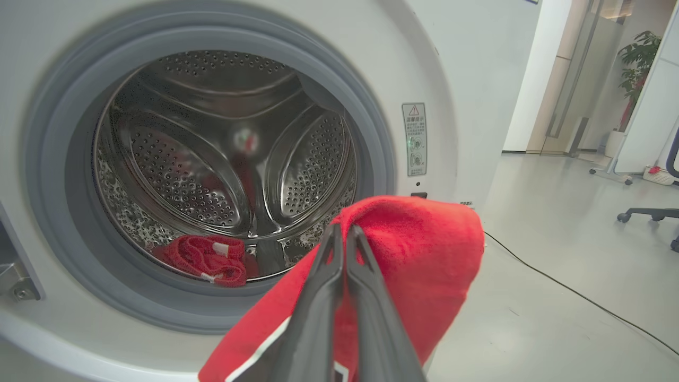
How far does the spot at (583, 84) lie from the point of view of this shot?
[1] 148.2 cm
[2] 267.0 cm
2

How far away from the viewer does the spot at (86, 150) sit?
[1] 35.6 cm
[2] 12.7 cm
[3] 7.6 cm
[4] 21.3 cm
4

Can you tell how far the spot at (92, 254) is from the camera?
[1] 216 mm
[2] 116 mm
1

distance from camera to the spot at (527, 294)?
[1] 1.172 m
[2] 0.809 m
2

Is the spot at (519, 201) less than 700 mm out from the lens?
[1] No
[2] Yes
1

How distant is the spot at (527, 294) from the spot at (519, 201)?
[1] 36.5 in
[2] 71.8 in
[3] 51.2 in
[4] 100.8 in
1

